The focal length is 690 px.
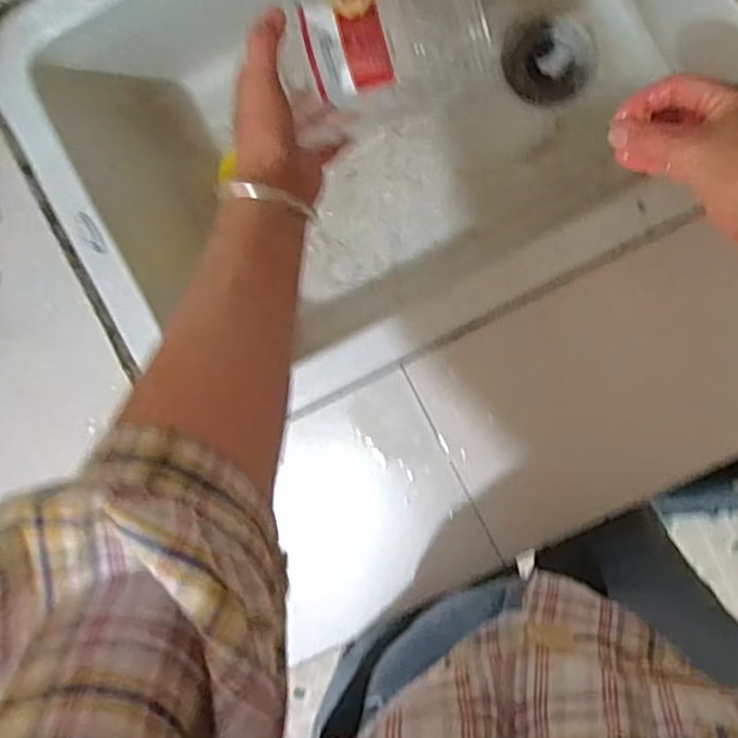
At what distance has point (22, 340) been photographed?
0.64 meters

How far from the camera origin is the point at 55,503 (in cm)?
24.8

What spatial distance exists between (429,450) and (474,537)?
0.08 meters

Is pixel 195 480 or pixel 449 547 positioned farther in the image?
pixel 449 547

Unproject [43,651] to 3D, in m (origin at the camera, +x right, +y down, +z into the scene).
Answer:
(-0.104, 0.091, 0.253)

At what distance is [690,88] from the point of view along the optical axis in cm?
39.9

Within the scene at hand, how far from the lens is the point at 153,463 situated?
30.0cm

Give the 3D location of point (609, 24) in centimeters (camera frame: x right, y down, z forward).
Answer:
(24.6, -35.2, 65.3)

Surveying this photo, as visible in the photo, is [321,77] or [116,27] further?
[116,27]

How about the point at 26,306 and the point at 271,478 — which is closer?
the point at 271,478

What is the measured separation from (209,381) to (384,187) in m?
0.43

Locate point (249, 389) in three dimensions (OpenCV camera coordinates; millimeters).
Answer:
(-58, 9, 361)

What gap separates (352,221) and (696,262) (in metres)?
0.35

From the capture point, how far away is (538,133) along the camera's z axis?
2.255 feet

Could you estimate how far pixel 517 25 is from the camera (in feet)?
2.24

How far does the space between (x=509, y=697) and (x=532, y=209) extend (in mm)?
545

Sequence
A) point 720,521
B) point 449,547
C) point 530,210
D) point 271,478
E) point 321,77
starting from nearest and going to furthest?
point 271,478
point 321,77
point 449,547
point 530,210
point 720,521

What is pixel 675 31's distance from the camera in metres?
0.58

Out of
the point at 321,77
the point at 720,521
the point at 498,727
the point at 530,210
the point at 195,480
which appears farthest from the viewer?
the point at 720,521

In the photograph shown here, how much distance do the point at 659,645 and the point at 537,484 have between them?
0.33 metres

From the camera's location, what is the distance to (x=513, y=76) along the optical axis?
68.7 centimetres

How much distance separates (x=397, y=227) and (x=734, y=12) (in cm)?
36.7

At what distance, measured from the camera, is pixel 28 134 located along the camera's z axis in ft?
1.99
